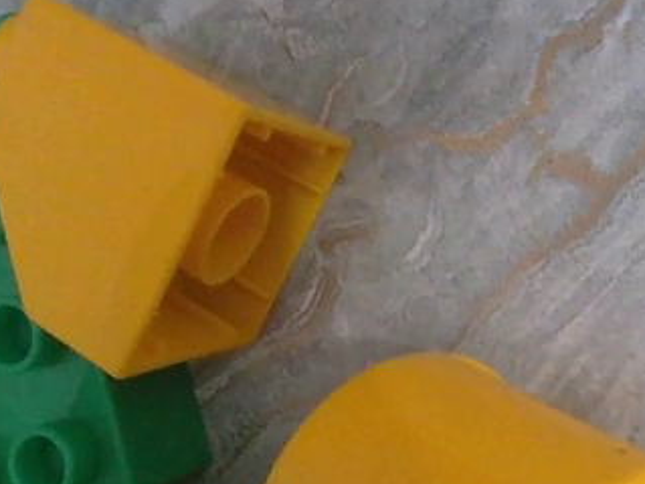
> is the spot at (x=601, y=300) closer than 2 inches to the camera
no
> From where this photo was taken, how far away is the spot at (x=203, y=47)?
116 millimeters from the camera.
